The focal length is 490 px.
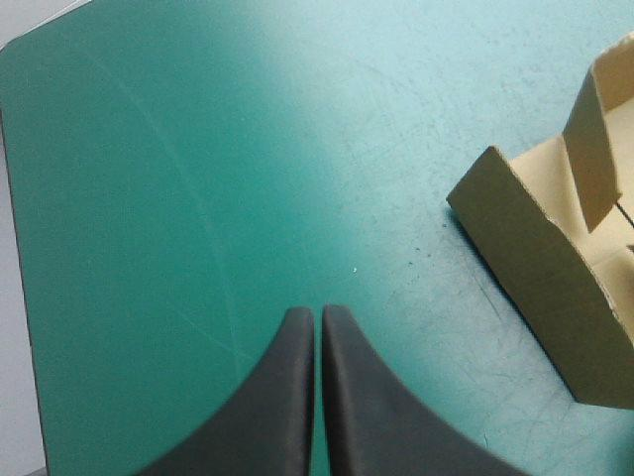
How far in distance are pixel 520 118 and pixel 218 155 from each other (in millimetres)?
285

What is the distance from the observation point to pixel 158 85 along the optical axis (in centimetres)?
54.0

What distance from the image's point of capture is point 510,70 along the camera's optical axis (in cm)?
44.6

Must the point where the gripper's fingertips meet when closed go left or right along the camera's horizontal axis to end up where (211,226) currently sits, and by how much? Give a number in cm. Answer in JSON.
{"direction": "left", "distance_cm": 9.9}

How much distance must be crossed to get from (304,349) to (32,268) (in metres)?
0.50

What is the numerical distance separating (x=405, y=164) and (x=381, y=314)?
13.7 cm

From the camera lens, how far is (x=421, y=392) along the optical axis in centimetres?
38.3

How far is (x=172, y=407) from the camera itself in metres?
0.43

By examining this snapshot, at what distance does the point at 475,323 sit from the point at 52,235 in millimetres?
422

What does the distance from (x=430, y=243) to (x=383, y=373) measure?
0.34 m

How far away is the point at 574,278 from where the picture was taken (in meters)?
0.30

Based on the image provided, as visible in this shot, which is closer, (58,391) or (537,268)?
(537,268)

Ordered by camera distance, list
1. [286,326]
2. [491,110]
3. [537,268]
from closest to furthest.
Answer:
[286,326], [537,268], [491,110]

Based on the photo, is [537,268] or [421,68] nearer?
[537,268]

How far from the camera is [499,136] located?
430 mm

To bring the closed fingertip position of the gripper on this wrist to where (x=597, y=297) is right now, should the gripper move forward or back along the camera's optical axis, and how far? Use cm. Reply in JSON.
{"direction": "forward", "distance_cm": 17.0}

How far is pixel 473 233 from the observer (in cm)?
39.9

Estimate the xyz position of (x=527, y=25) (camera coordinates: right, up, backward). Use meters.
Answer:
(0.197, 0.174, -0.456)

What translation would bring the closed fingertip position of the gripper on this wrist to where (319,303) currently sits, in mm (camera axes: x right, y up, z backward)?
(4, -46, -303)

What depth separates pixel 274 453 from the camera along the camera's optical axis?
6.2 centimetres

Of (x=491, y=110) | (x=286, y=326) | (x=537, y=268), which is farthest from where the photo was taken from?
(x=491, y=110)

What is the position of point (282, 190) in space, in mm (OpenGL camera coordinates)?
(-29, 22, -465)

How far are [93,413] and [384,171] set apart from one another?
1.117 ft

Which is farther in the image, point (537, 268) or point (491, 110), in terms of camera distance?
point (491, 110)

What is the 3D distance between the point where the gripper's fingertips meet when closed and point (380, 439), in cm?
5.5

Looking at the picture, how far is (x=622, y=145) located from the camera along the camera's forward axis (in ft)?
1.31

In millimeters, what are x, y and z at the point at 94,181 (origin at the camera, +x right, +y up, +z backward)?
(-231, 34, -521)
